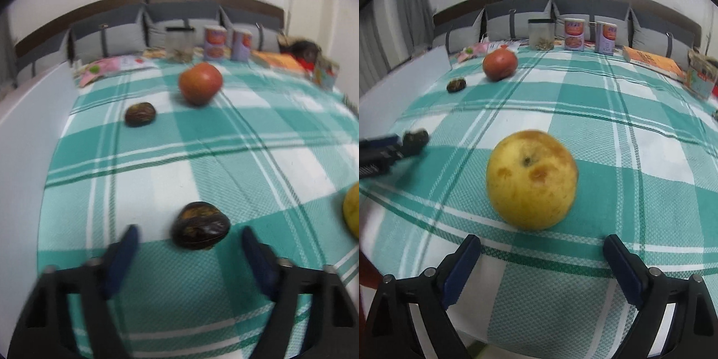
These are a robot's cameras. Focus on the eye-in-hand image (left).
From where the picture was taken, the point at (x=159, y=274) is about 109 millimetres away.
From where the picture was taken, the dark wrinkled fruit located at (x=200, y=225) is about 103 millimetres away.
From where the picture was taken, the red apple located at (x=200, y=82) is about 199 millimetres away.
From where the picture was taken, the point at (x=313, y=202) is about 133 millimetres away.
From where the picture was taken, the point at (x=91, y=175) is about 168 millimetres away.
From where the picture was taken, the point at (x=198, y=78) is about 198 millimetres away.
